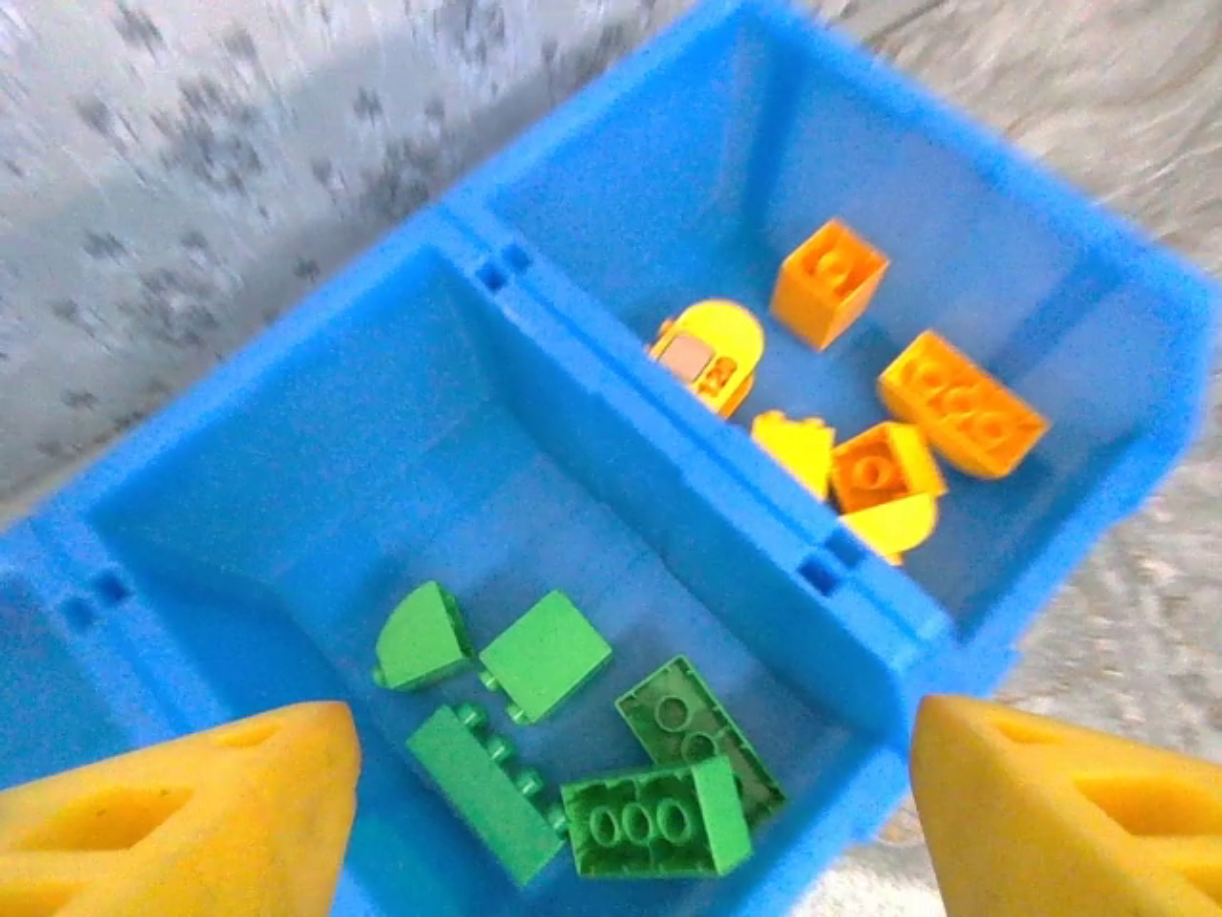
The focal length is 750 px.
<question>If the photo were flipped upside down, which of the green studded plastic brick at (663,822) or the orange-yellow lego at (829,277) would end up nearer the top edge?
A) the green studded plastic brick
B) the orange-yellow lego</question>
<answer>A</answer>
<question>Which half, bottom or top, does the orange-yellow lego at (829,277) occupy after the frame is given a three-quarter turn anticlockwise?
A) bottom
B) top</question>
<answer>A</answer>
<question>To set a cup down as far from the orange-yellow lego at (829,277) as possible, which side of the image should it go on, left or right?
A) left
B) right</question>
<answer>A</answer>
